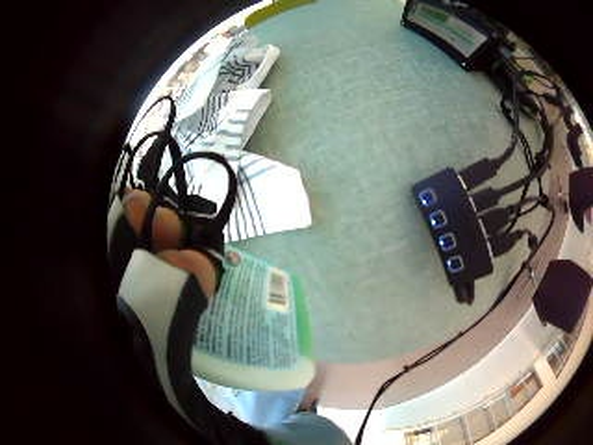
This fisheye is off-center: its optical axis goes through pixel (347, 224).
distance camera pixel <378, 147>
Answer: ~11.6cm.
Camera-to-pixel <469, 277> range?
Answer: ~8.9cm.
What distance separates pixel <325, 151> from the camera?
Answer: ~12.5cm.
